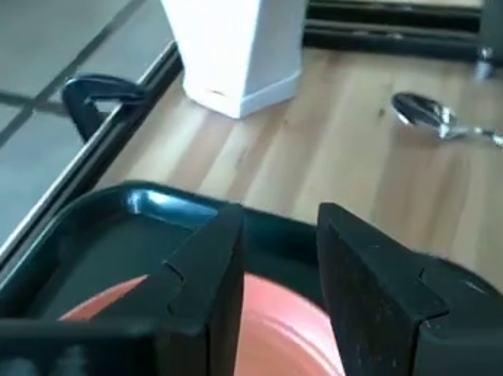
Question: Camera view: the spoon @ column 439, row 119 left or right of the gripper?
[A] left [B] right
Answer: B

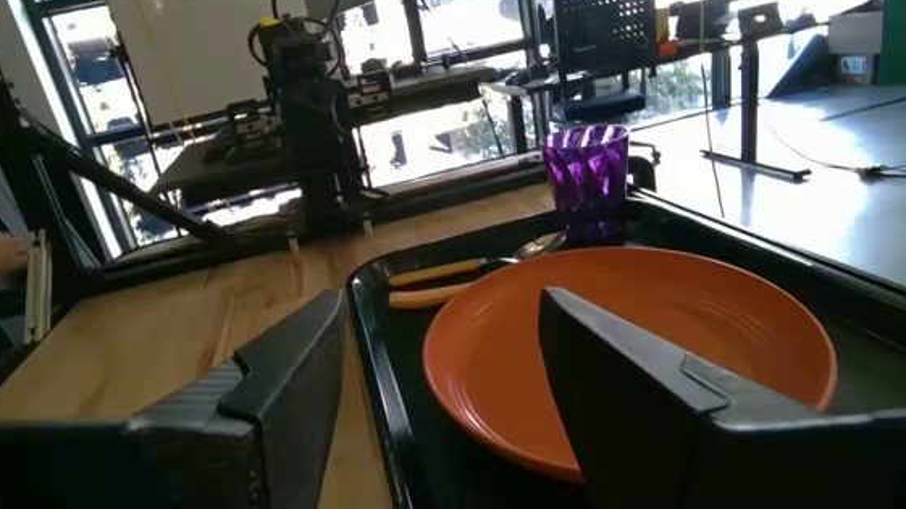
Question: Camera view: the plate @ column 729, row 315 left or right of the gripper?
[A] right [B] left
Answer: A

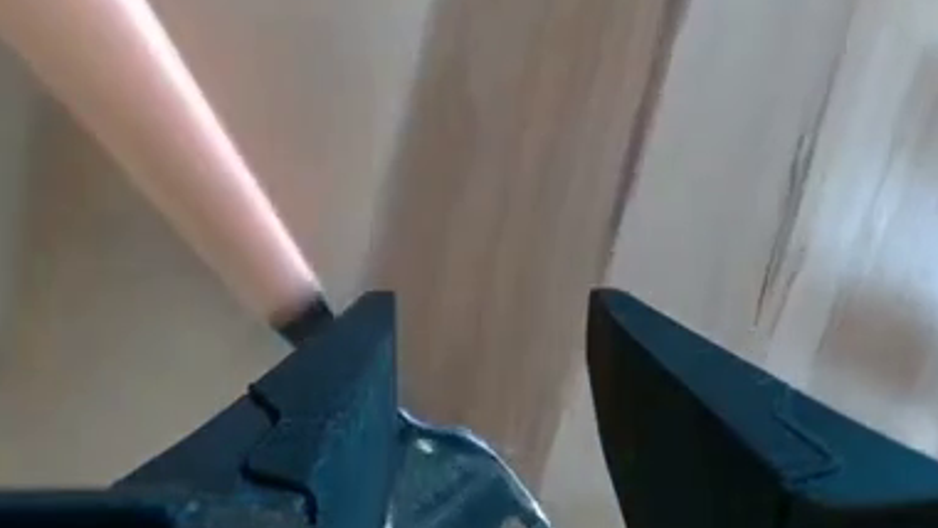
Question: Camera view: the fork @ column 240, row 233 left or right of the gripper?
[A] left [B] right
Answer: A

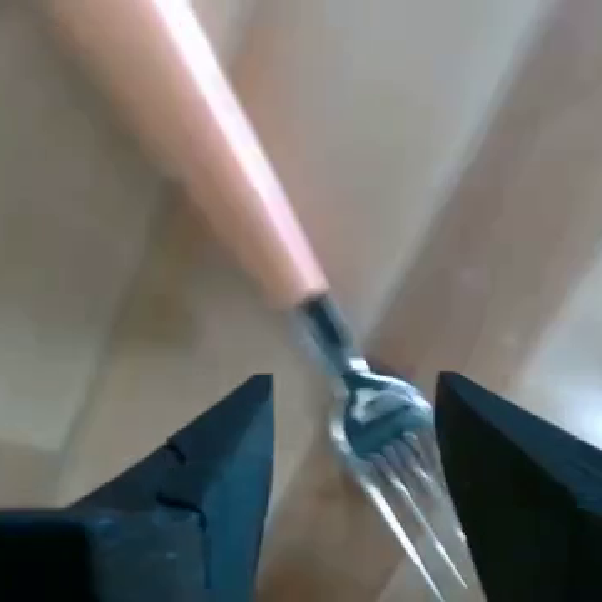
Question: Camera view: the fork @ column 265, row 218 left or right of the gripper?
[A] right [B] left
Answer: B

